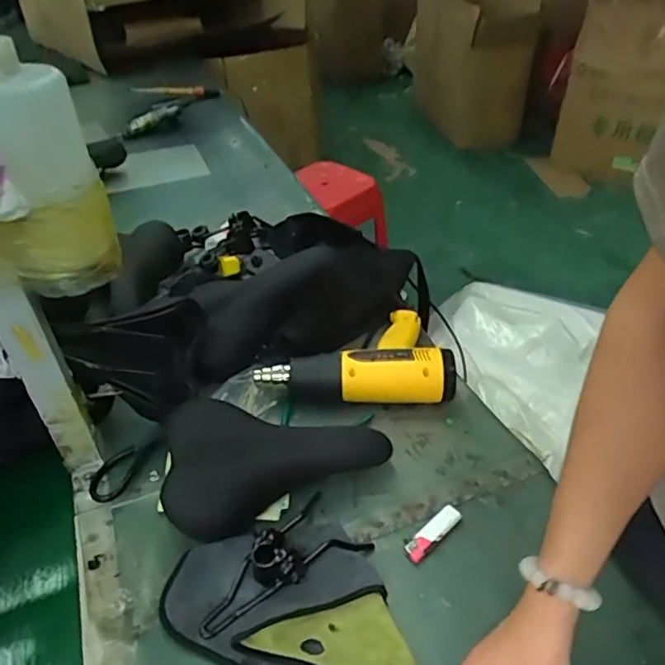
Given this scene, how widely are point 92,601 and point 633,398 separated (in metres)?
0.541

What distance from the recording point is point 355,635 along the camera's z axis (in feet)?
1.774

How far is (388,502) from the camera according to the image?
0.666 meters

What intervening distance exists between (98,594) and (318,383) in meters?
0.350

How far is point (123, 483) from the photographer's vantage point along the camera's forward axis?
0.683m

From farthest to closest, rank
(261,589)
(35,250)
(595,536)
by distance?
1. (261,589)
2. (35,250)
3. (595,536)

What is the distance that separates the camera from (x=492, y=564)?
0.597 m

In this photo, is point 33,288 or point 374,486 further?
point 374,486

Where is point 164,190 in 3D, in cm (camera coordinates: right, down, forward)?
(-43.0, -36.4, 145.7)

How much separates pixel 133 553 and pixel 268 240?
0.629m

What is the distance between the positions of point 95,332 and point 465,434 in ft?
1.553

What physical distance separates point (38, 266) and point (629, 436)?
1.712 feet

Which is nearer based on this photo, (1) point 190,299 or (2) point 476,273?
(1) point 190,299

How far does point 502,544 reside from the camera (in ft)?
2.008

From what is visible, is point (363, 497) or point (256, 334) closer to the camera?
point (363, 497)

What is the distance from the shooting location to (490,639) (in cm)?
45.2

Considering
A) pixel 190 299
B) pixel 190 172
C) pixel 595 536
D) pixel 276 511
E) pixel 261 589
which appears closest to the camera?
pixel 595 536

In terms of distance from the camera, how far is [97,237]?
21.49 inches

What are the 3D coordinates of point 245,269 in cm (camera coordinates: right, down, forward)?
(-15.5, -11.2, 101.4)

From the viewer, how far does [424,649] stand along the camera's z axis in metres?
0.537

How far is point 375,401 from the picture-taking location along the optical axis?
0.765m

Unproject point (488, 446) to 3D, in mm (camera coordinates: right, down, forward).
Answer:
(198, 145, 721)

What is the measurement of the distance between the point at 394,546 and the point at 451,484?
0.340 ft
